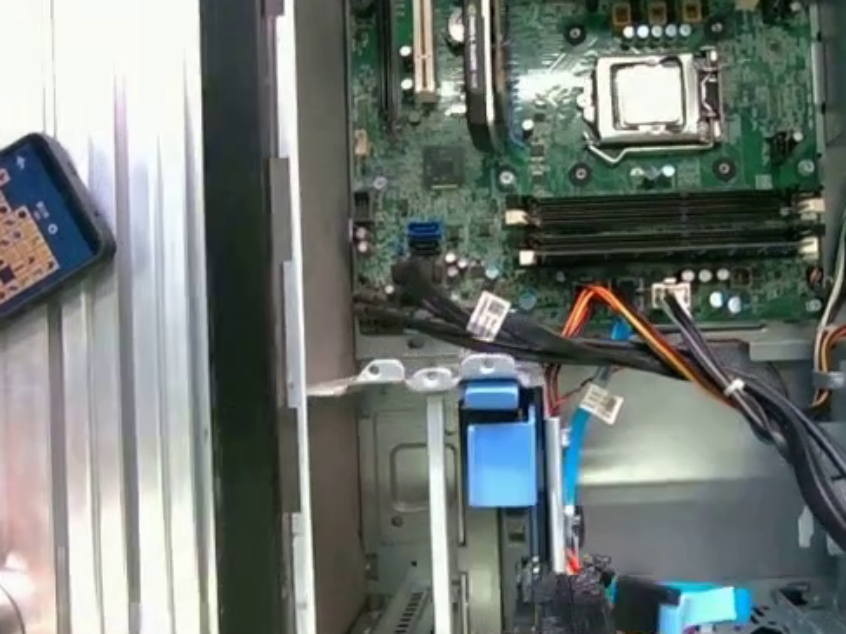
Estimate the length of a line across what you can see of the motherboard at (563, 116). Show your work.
Physical span ≈ 24.3 cm
Endpoints: (351, 116), (813, 116)
Apparent span = 813 − 351 = 462 px
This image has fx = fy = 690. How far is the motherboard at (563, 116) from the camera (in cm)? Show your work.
Distance = focal length × physical span / apparent span = 690 × 24.3 / 462 = 36.3 cm
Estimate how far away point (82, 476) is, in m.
0.375
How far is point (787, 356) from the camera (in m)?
0.362
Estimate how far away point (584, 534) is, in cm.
37.3
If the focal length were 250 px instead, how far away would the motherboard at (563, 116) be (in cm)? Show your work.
Distance = focal length × physical span / apparent span = 250 × 24.3 / 462 = 13.1 cm
